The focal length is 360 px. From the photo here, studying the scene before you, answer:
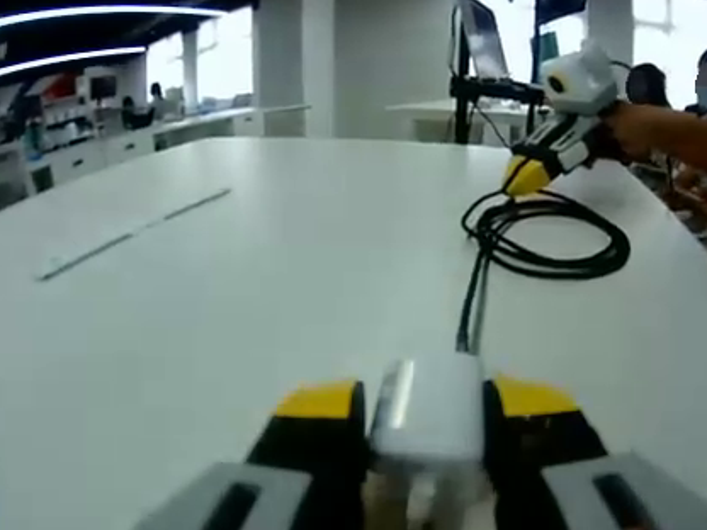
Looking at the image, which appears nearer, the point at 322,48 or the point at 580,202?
the point at 580,202

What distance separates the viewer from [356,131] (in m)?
4.99

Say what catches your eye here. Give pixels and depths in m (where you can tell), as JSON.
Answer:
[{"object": "black cable", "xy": [542, 257]}, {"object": "white table", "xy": [175, 337], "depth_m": 0.197}, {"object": "white charger adapter", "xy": [427, 425], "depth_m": 0.088}, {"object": "thin grey strip", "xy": [90, 255]}]

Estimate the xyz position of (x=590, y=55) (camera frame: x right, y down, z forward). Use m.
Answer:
(0.238, -0.213, 0.260)

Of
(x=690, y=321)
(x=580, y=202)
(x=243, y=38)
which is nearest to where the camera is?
(x=690, y=321)

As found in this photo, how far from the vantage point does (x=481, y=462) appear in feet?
0.27

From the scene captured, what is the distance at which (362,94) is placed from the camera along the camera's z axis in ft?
15.48

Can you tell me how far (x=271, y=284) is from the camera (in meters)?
0.25

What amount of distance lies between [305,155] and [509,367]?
0.62 m

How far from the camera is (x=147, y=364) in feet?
0.57

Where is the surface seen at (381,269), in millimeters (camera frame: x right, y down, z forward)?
(20, 3, 258)

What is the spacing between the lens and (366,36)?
434.0 centimetres

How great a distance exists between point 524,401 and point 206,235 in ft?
1.06

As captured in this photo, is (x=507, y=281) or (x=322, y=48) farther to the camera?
(x=322, y=48)

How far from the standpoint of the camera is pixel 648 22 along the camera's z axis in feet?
8.28

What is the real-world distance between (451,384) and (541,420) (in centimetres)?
3.0

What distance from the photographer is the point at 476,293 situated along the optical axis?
0.22 m

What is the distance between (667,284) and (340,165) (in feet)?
1.64
